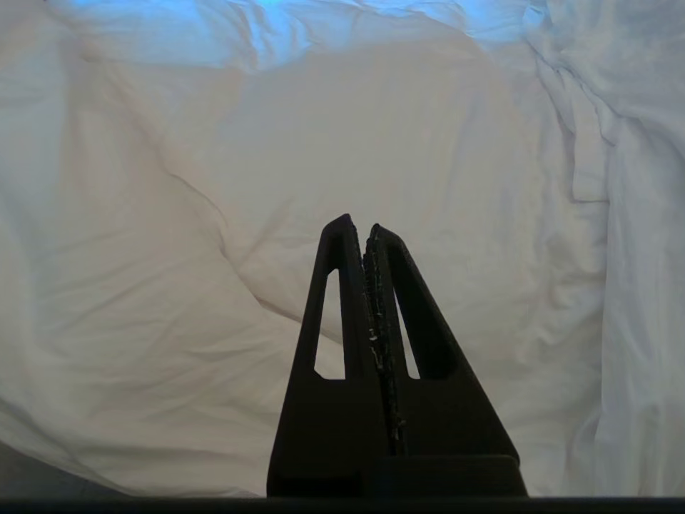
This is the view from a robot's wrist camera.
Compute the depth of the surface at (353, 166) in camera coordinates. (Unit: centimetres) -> 43.4
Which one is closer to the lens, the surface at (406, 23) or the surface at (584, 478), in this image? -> surface at (584, 478)
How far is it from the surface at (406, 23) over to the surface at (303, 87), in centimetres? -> 23.4
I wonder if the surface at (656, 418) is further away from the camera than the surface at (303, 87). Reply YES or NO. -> NO.
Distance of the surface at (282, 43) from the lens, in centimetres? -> 59.9
